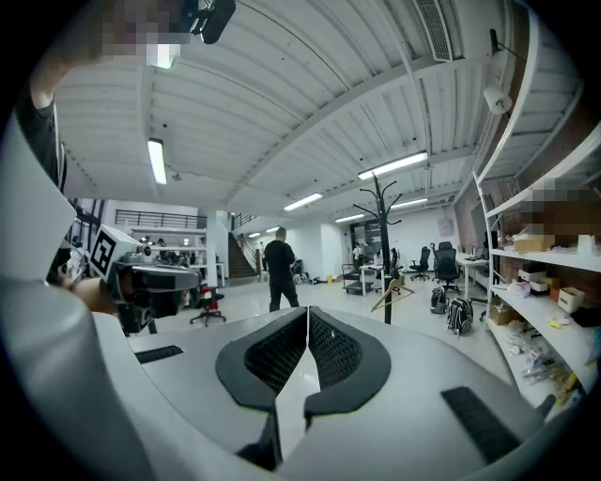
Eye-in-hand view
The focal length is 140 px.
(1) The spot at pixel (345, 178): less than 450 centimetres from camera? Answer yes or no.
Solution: yes
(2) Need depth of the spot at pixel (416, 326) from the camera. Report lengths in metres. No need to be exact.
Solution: 1.58 metres
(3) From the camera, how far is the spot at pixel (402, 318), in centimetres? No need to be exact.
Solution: 191 centimetres
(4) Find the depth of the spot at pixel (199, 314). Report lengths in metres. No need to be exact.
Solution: 2.38 metres
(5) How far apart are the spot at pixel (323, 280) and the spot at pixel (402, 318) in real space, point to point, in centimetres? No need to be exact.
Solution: 354 centimetres
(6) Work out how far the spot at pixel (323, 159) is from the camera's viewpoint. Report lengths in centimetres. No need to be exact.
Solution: 245 centimetres
